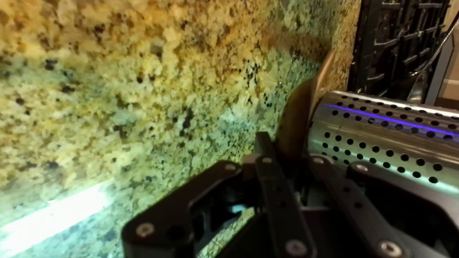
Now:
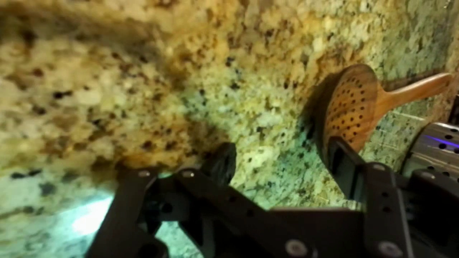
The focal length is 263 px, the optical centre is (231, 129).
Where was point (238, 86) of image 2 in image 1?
[72, 89]
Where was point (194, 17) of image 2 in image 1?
out of view
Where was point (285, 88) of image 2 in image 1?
[139, 82]
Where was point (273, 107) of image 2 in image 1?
[129, 104]
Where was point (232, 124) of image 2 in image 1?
[77, 128]
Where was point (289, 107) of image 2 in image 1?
[152, 100]
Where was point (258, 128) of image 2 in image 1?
[115, 127]
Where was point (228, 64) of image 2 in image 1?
[50, 67]
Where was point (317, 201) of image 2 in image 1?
hidden
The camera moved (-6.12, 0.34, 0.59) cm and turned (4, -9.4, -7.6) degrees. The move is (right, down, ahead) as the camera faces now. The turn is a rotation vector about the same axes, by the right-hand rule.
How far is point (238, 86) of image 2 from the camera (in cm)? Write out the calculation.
Match in image 1: (72, 89)
Lens distortion: small
Without the rotation = (72, 89) rotated by (-4, 9.4, 7.6) degrees = (132, 94)
Shift in x = 132 − 238 = -106 px
Pixels from centre = 132 − 231 = -99 px
Depth = (focal length × move right − pixels from centre × move ahead) ÷ shift = (263 × (-6.12) − (-99) × 0.59) ÷ (-106) = (-1609.56 − (-58.41)) ÷ (-106) = -1551.15 ÷ (-106) = 14.6 cm
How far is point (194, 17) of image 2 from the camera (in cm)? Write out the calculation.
Match in image 1: out of view, so can't triangulate
Depth by eye ≈ 12.0 cm
